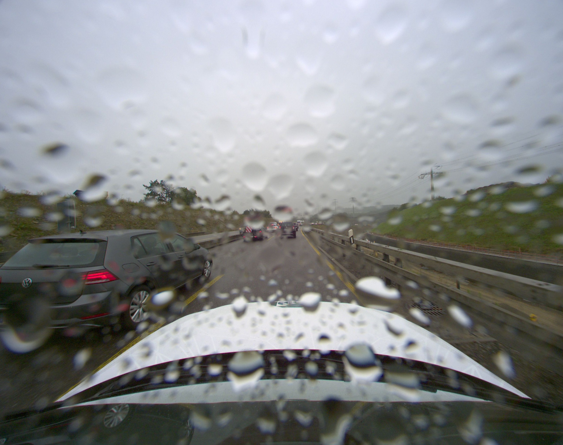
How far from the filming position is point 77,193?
96.3 feet

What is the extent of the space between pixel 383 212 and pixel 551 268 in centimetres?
4917

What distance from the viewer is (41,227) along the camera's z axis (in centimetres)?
1796

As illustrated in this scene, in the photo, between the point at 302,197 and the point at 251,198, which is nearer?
the point at 251,198

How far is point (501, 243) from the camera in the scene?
1881 inches

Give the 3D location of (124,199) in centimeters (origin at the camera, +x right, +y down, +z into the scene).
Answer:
(-2654, -352, 3469)

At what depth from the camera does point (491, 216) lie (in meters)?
61.5

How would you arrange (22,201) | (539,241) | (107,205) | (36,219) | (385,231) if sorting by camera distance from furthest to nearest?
1. (539,241)
2. (107,205)
3. (22,201)
4. (36,219)
5. (385,231)

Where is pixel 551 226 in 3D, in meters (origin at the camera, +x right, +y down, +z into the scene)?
(53.40, 1.12, 42.28)

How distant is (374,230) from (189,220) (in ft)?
149

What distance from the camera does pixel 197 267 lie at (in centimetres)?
530

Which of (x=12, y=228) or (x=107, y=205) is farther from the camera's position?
(x=107, y=205)

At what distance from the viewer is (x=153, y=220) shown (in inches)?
1331

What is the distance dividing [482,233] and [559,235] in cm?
1796

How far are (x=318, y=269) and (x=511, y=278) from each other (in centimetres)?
5441

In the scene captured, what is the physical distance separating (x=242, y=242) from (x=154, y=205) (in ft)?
108

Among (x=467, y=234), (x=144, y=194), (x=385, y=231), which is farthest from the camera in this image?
(x=144, y=194)

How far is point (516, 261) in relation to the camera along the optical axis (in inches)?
1564

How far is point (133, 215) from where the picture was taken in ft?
102

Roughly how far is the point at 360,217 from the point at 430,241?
7731cm

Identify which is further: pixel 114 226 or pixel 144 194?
pixel 144 194

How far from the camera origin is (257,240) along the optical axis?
682 inches

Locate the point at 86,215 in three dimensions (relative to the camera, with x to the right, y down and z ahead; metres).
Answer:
(-22.55, -0.68, 23.87)
